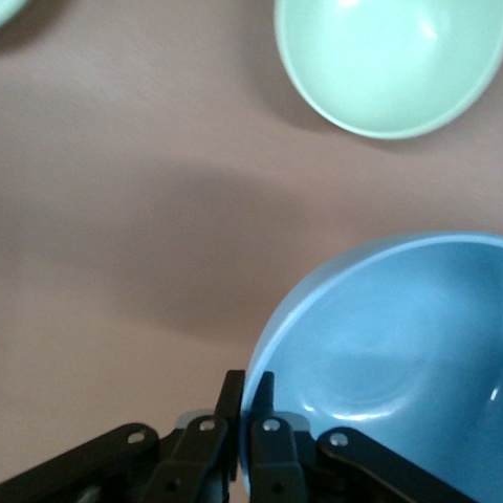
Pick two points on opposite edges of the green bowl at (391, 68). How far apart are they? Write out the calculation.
Physical span ≈ 12.5 cm
Edge pixels: (286, 69), (497, 69)
Span in the image = 497 - 286 = 211 px
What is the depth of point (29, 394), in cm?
36.5
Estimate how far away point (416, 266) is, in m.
0.169
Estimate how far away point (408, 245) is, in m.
0.126
